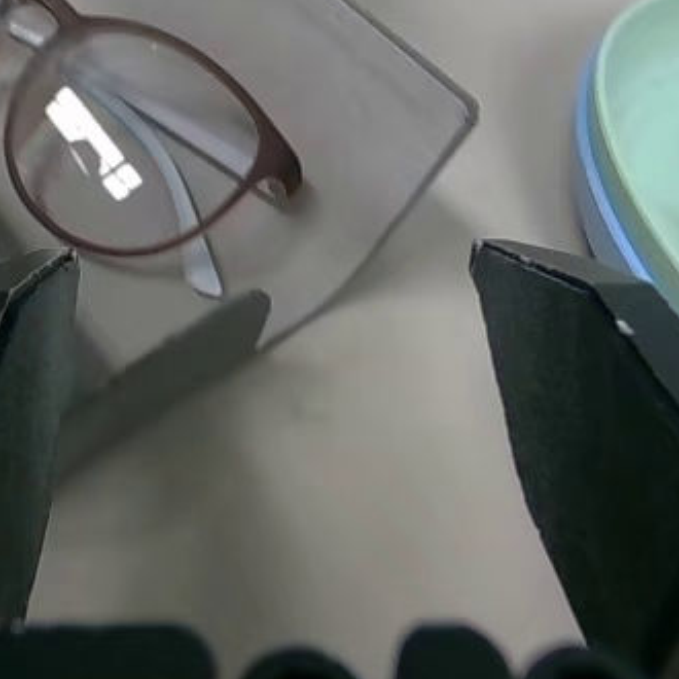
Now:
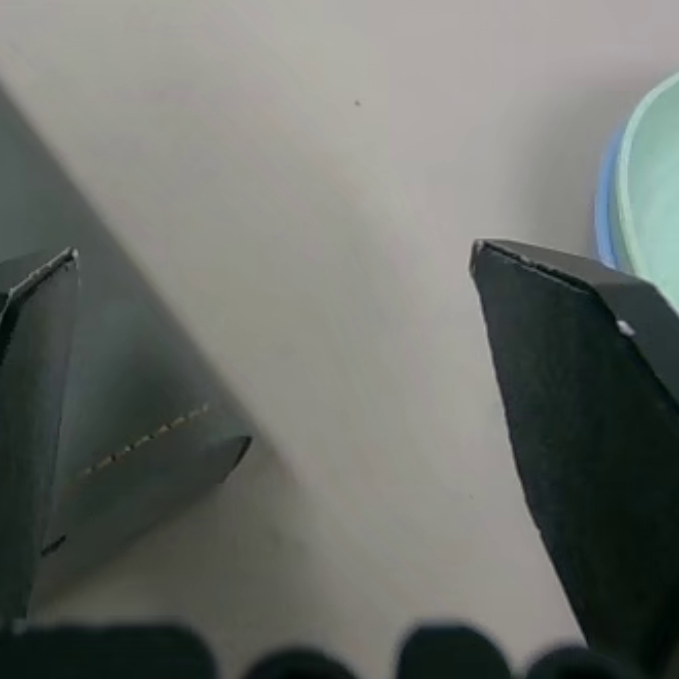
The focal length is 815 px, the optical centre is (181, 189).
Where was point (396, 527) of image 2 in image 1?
[405, 397]
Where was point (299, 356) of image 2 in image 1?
[308, 253]
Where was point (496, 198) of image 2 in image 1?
[482, 117]
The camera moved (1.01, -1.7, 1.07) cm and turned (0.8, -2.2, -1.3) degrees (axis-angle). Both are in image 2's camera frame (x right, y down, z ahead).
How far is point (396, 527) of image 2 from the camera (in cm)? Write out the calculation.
Match in image 1: (405, 397)
Lens distortion: small
Corrected for the turn = (405, 397) rotated by (-0.8, 2.2, 1.3) degrees = (435, 417)
Parallax in y = 417 - 527 = -110 px
Pixels from centre = 417 - 189 = 228 px
Depth = (focal length · move down - pixels from centre · move ahead) / parallax = (815 · (-1.7) - 228 · 1.07) / (-110) = (-1385.5 - 243.96) / (-110) = -1629.46 / (-110) = 14.8 cm
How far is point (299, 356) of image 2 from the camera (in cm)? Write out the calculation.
Match in image 1: (308, 253)
Lens distortion: small
Corrected for the turn = (308, 253) rotated by (-0.8, 2.2, 1.3) degrees = (339, 268)
Parallax in y = 268 - 356 = -88 px
Pixels from centre = 268 - 189 = 79 px
Depth = (focal length · move down - pixels from centre · move ahead) / parallax = (815 · (-1.7) - 79 · 1.07) / (-88) = (-1385.5 - 84.53) / (-88) = -1470.03 / (-88) = 16.7 cm
